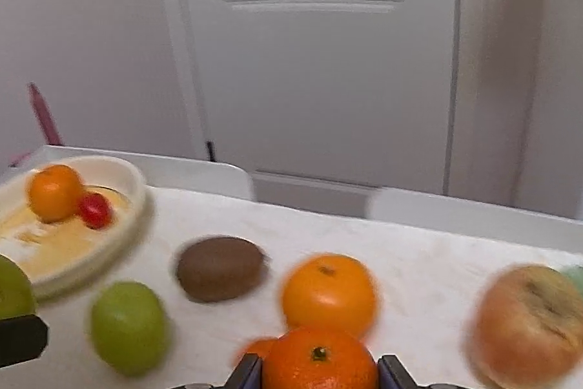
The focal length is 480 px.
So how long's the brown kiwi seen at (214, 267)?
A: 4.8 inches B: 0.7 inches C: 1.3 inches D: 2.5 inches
D: 2.5 inches
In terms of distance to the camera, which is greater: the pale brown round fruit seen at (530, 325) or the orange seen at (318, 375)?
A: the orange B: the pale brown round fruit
B: the pale brown round fruit
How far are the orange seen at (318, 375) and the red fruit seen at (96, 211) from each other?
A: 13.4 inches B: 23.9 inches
A: 13.4 inches
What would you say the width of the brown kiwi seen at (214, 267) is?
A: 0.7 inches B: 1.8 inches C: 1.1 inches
B: 1.8 inches
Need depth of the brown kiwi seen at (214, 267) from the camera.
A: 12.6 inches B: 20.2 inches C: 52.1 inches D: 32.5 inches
A: 12.6 inches
